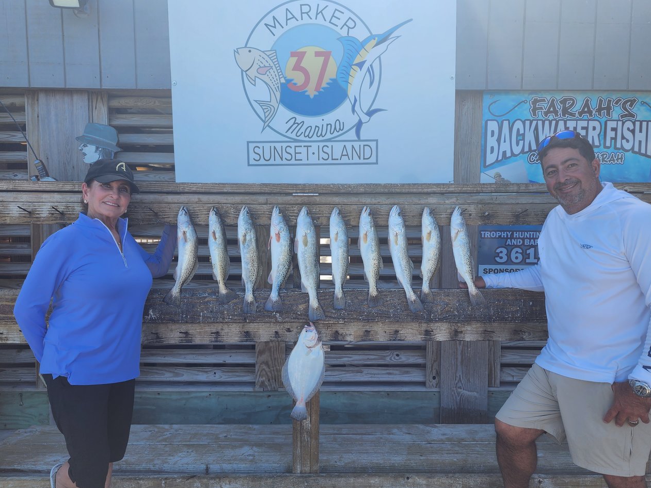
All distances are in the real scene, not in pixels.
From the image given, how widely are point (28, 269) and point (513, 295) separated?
401cm

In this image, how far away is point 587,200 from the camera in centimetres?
238

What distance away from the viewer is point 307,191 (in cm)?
281

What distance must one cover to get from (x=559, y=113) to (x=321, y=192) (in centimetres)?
243

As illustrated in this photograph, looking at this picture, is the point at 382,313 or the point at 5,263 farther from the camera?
the point at 5,263

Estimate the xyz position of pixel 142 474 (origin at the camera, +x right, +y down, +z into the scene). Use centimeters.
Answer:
(-129, 162, 300)

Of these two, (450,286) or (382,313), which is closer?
(382,313)

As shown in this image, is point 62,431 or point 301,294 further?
point 301,294

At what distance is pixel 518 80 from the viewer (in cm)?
372

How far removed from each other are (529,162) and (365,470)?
2.87m

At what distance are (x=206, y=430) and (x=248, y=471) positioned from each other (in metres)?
0.69

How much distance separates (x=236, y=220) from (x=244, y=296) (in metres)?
0.49

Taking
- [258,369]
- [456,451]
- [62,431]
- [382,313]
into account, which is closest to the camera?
[62,431]

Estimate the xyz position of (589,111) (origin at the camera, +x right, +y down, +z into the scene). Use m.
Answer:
(2.30, -1.15, 3.82)

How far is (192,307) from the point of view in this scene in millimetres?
2752

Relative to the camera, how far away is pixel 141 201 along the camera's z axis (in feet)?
9.02

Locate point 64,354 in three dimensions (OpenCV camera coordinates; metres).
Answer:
(-1.33, 0.56, 2.17)

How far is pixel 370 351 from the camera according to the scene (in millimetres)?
4038

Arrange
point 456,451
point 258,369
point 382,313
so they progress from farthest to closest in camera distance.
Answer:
point 258,369 → point 456,451 → point 382,313

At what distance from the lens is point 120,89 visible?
3694 millimetres

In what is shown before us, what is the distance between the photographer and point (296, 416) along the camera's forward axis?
2628 mm

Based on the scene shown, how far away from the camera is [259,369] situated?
3.92 meters

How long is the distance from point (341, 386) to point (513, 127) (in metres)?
2.80
